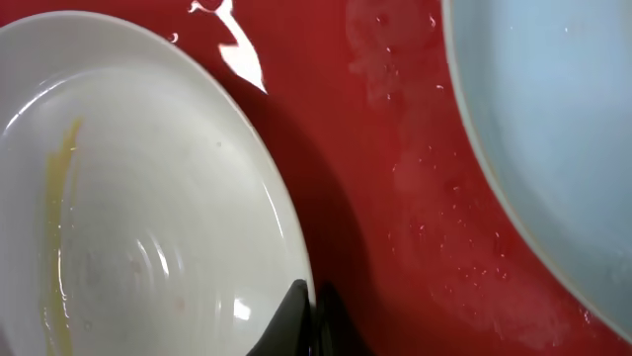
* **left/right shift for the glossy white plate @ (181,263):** left: 4.6 centimetres
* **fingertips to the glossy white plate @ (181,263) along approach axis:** 1.6 centimetres
